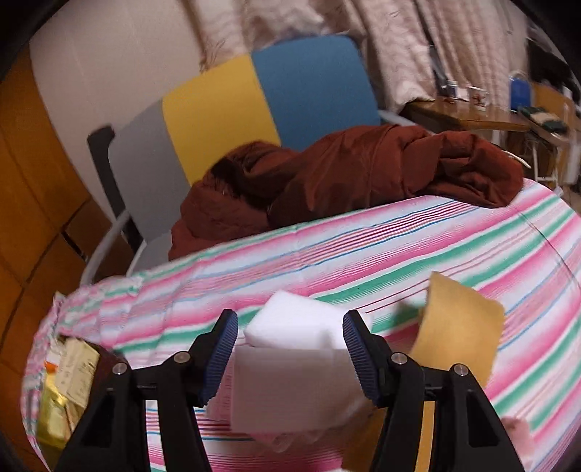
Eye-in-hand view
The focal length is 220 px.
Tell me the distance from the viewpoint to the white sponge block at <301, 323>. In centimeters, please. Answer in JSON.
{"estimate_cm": 18.4}
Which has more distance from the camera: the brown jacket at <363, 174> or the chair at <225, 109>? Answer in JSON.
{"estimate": "chair"}
